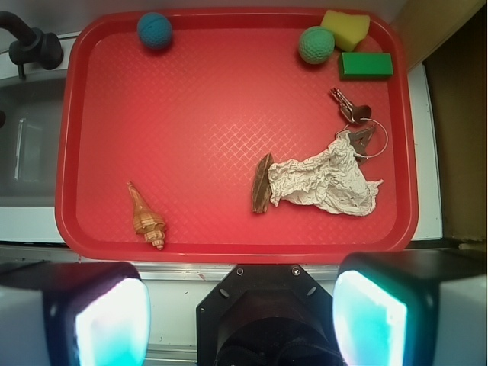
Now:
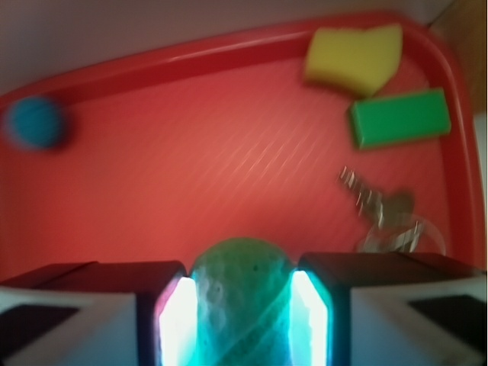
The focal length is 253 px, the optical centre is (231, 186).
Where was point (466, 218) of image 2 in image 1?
[399, 119]
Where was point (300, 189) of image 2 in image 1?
[307, 95]
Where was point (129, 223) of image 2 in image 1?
[203, 100]
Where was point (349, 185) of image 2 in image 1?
[336, 98]
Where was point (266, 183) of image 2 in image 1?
[288, 89]
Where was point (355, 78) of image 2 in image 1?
[343, 39]
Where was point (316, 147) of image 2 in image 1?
[318, 74]
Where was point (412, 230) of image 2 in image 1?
[370, 129]
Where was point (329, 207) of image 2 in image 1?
[322, 107]
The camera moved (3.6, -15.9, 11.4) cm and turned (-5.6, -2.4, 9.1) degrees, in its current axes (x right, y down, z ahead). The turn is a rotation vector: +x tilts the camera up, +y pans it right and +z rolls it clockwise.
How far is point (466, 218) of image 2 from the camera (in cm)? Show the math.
In image 1: (399, 119)
Lens distortion: too large to triangulate
Depth ≈ 15.4 cm
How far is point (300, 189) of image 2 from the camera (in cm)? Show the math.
In image 1: (307, 95)
Lens distortion: small
With the camera's turn undone = (307, 95) rotated by (5.6, 2.4, -9.1) degrees = (304, 52)
Shift in y = 52 - 189 = -137 px
Pixels from centre = 52 - 186 = -134 px
Depth = (focal length · move down - pixels from centre · move ahead) / shift = (253 · (-15.9) - (-134) · 11.4) / (-137) = (-4022.7 - (-1527.6)) / (-137) = -2495.1 / (-137) = 18.2 cm
